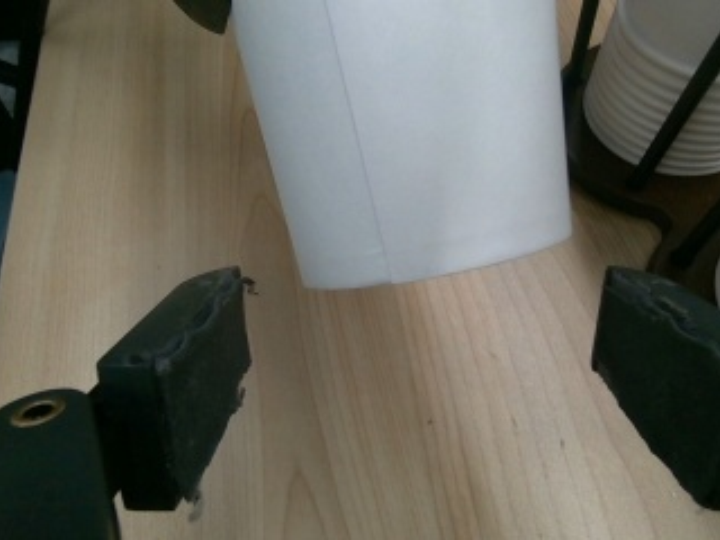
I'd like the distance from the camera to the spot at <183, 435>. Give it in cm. It's roughly 7.0 cm from the lens.
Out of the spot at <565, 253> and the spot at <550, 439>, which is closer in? The spot at <550, 439> is closer to the camera.
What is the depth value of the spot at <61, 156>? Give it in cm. The camera is 26.6 cm from the spot at <61, 156>.
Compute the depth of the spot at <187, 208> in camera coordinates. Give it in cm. About 24.0 cm.
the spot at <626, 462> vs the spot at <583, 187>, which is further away The spot at <583, 187> is more distant.
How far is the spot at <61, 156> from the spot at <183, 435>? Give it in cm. Estimated: 25.2 cm.
